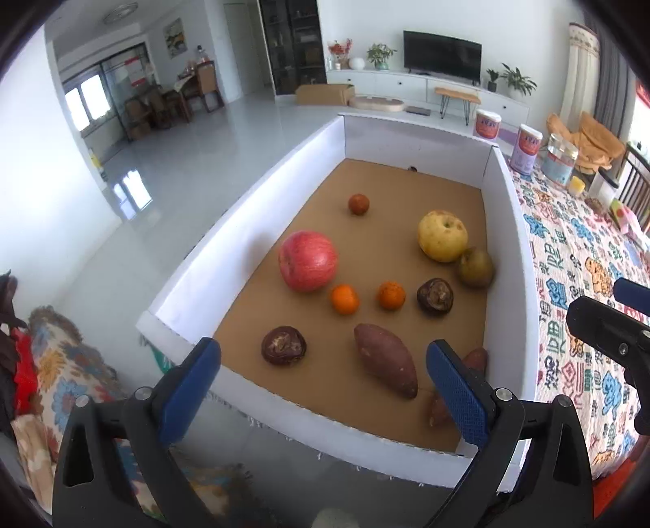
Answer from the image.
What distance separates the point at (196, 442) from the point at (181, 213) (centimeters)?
around 136.0 cm
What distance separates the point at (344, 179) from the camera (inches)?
around 17.3 in
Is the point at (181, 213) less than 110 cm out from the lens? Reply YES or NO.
NO
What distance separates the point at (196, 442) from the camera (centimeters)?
around 61.4 cm
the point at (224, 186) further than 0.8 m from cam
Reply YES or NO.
YES
